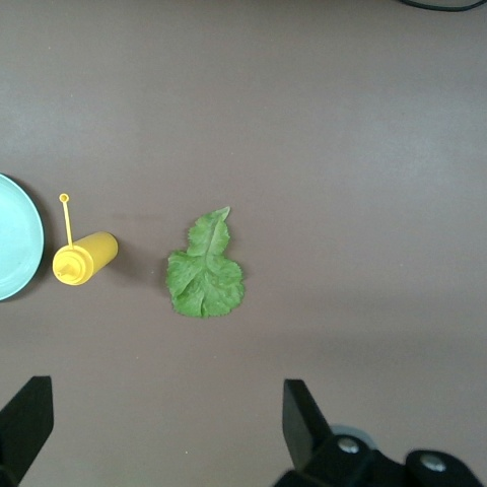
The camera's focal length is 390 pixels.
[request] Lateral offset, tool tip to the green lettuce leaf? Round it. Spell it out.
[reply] Right by one inch
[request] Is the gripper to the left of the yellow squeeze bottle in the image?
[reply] Nope
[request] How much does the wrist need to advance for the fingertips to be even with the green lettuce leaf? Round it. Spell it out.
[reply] Sixteen inches
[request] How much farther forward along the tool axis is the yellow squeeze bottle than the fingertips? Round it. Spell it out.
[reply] Eleven inches
